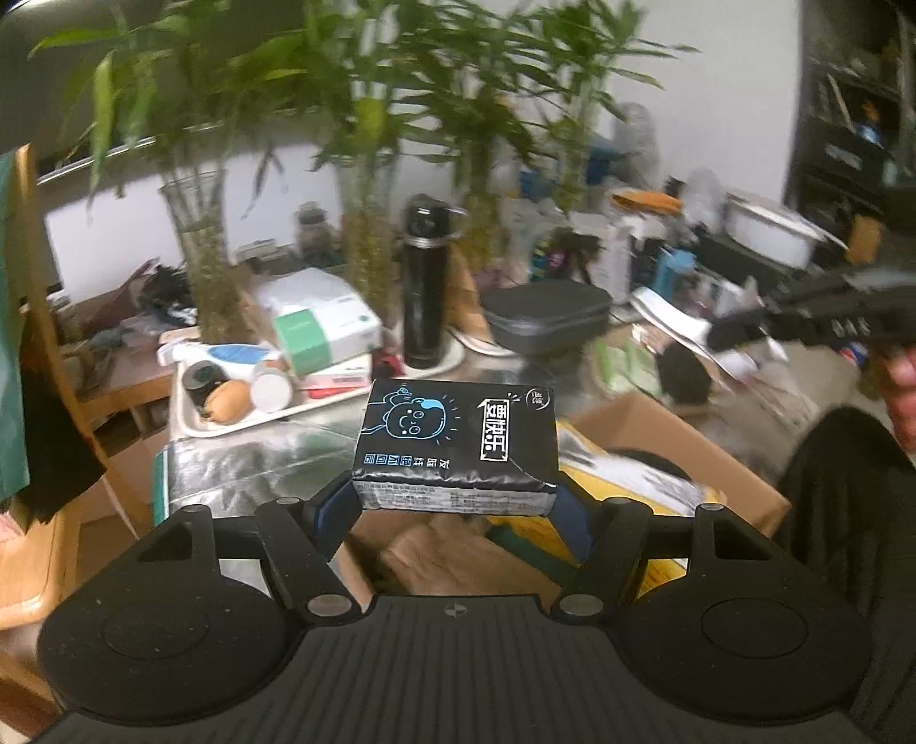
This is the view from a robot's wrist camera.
Operator: In the real world, how long is the black tissue pack at column 457, row 445 in centimetres?
Robot: About 6.7 cm
Operator: depth of the black tissue pack at column 457, row 445
Report lengths in centimetres.
Robot: About 13.8 cm
